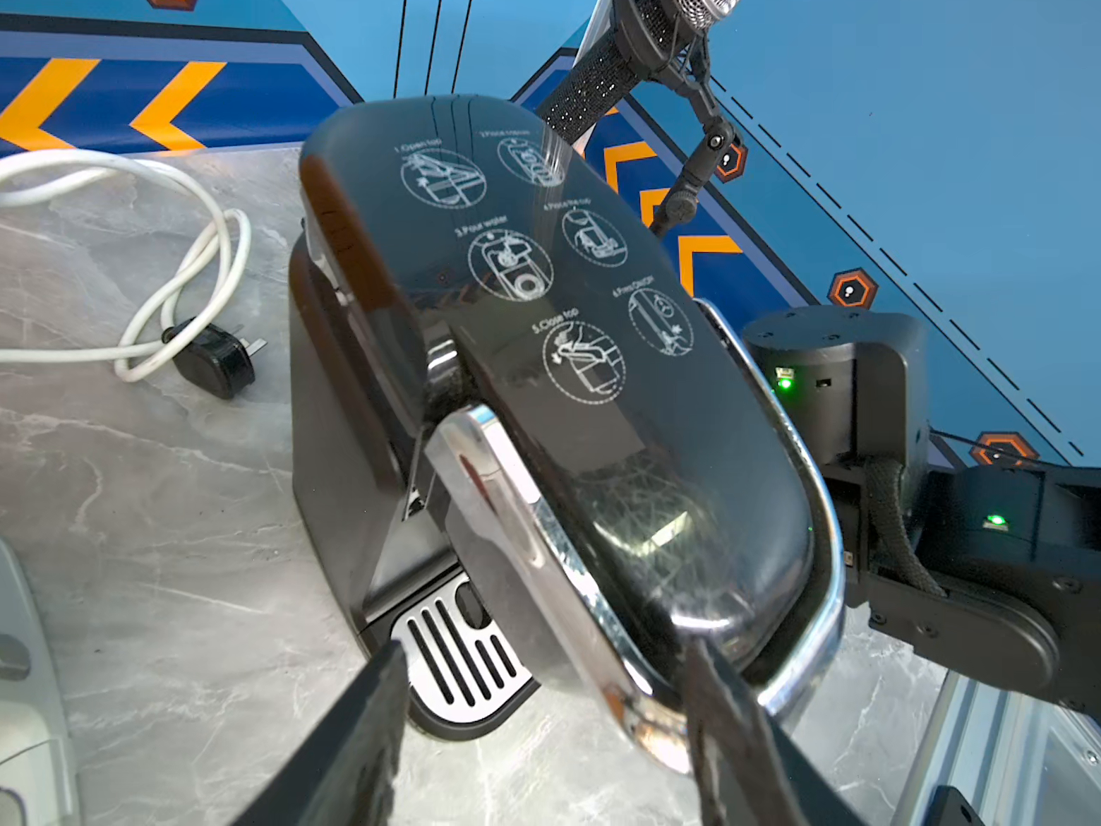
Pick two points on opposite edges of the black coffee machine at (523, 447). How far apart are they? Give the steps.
Real size ~ 17.4 cm
Endpoints: (325, 123), (680, 703)
Size in pixels = sqrt((680 - 325)**2 + (703 - 123)**2) = 680 px
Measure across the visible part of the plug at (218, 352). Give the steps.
Real size ~ 3.8 cm
Endpoints: (207, 390), (225, 331)
Size in pixels = sqrt((225 - 207)**2 + (390 - 331)**2) = 62 px
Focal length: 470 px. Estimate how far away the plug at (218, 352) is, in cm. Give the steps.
Distance from the camera = focal length * real size / size in pixels = 470 * 3.8 / 62 = 28.8 cm
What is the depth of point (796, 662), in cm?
10.9
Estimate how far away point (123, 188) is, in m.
0.362
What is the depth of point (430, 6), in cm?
46.4
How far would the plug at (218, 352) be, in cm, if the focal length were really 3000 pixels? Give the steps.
Distance from the camera = focal length * real size / size in pixels = 3000 * 3.8 / 62 = 183.9 cm
